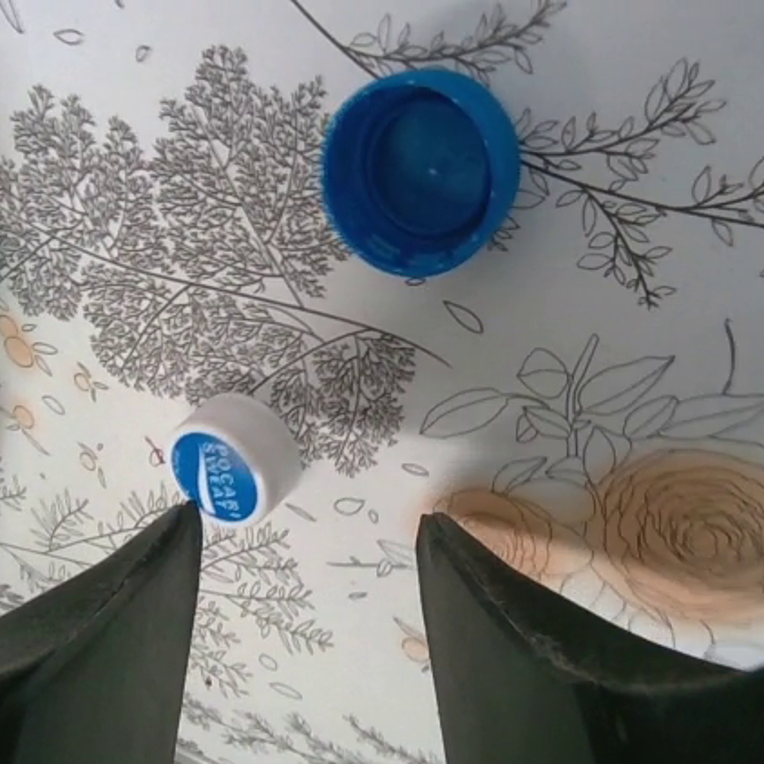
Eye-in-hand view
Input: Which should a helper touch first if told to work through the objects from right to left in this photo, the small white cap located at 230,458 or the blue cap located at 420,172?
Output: the blue cap
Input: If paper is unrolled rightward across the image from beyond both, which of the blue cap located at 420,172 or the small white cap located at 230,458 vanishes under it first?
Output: the small white cap
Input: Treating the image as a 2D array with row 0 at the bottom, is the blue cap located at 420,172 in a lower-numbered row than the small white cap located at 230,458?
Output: no
